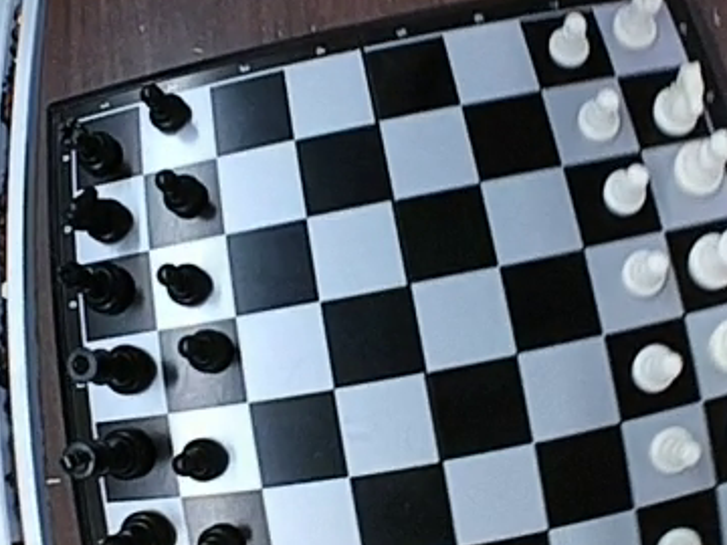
Query: Compared with the board at (437, 356), is pixel (184, 39) farther from the camera?
Result: Yes.
Query: Compared with pixel (463, 7), is pixel (693, 509) farther from the camera?
Result: No.
Query: What's the depth to pixel (340, 323) in cm? Roughly is fine.
Result: 24cm.
Query: What distance is there between the board at (437, 356) and pixel (184, 39) in cm? Roughly is fine.
Result: 18cm.
Query: So how far away from us is pixel (471, 170) in this picture in cm? Roughly is fine.
Result: 25cm.
Query: What's the depth of pixel (273, 299) in this frame in cm? Roughly is fine.
Result: 25cm.
Query: Let me know the depth of pixel (124, 420). Give it in cm. Roughly is fine.
Result: 24cm.
Query: So how far is pixel (471, 170) from pixel (340, 323) in cm? Roughly is fine.
Result: 7cm.
